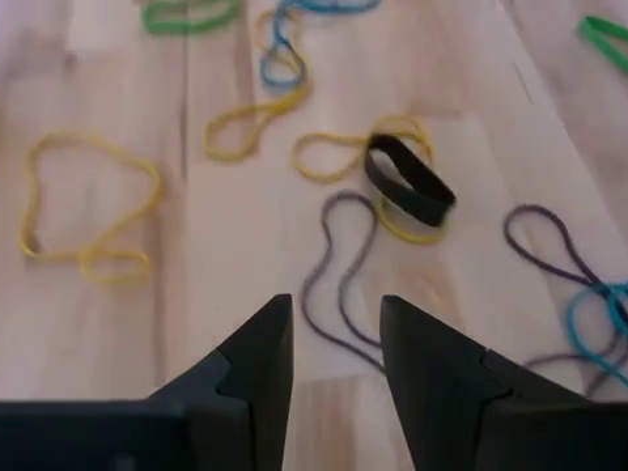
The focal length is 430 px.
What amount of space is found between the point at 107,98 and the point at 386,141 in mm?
181

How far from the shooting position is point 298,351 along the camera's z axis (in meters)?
0.195

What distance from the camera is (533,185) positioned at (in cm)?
23.2

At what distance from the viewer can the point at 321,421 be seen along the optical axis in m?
0.181

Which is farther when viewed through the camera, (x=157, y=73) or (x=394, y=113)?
(x=157, y=73)

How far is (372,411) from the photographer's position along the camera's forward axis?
0.183 meters

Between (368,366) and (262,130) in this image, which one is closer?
(368,366)

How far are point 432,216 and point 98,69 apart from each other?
0.239 metres

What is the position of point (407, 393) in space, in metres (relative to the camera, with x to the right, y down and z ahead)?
(0.019, 0.032, 0.086)

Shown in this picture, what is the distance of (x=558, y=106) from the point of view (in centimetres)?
25.7

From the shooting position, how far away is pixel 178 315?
0.668 ft

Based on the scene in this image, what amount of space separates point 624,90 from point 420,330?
0.264 metres

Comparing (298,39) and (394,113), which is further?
(298,39)

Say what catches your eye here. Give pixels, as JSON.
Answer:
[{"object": "black band", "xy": [407, 179]}]

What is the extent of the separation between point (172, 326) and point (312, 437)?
0.083 m

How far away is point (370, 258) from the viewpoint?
0.706ft

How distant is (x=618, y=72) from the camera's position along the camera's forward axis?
0.878ft

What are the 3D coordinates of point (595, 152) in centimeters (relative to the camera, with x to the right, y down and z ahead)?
(15.8, -4.7, 24.1)
